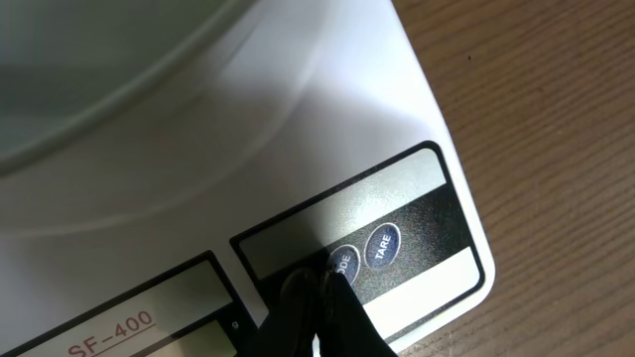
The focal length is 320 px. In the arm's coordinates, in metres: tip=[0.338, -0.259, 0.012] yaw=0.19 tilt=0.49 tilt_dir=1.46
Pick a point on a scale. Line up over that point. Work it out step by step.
Scale: pixel (297, 158)
Spot straight below the gripper: (316, 292)
Error right in the picture ~ -0.007 m
Error up in the picture ~ 0.039 m
Picture right, in the arm's axes = (cos(yaw), sin(yaw)) = (cos(0.19), sin(0.19)) = (0.982, 0.189)
Picture up, in the arm's axes = (-sin(yaw), cos(yaw)) = (-0.189, 0.982)
Move = error right * picture right + error up * picture up = -0.007 * (0.982, 0.189) + 0.039 * (-0.189, 0.982) = (-0.014, 0.037) m
Goal = tip + move = (0.338, -0.259) + (-0.014, 0.037) = (0.324, -0.222) m
Distance to move = sqrt((-0.014)**2 + 0.037**2) = 0.040 m
Lined up before moving (within 0.02 m)? 0.040 >= 0.02, so no
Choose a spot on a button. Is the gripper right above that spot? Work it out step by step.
Button: pixel (345, 263)
Spot straight below the gripper: (316, 292)
Error right in the picture ~ 0.010 m
Error up in the picture ~ 0.007 m
Picture right, in the arm's axes = (cos(yaw), sin(yaw)) = (cos(0.19), sin(0.19)) = (0.982, 0.189)
Picture up, in the arm's axes = (-sin(yaw), cos(yaw)) = (-0.189, 0.982)
Move = error right * picture right + error up * picture up = 0.010 * (0.982, 0.189) + 0.007 * (-0.189, 0.982) = (0.008, 0.009) m
Goal = tip + move = (0.338, -0.259) + (0.008, 0.009) = (0.346, -0.250) m
Distance to move = sqrt(0.008**2 + 0.009**2) = 0.012 m
Lined up (within 0.02 m)? 0.012 < 0.02, so yes
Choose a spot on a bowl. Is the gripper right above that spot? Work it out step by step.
Bowl: pixel (99, 59)
Spot straight below the gripper: (316, 292)
Error right in the picture ~ -0.062 m
Error up in the picture ~ 0.066 m
Picture right, in the arm's axes = (cos(yaw), sin(yaw)) = (cos(0.19), sin(0.19)) = (0.982, 0.189)
Picture up, in the arm's axes = (-sin(yaw), cos(yaw)) = (-0.189, 0.982)
Move = error right * picture right + error up * picture up = -0.062 * (0.982, 0.189) + 0.066 * (-0.189, 0.982) = (-0.073, 0.053) m
Goal = tip + move = (0.338, -0.259) + (-0.073, 0.053) = (0.265, -0.206) m
Distance to move = sqrt((-0.073)**2 + 0.053**2) = 0.090 m
Lined up (within 0.02 m)? 0.090 >= 0.02, so no
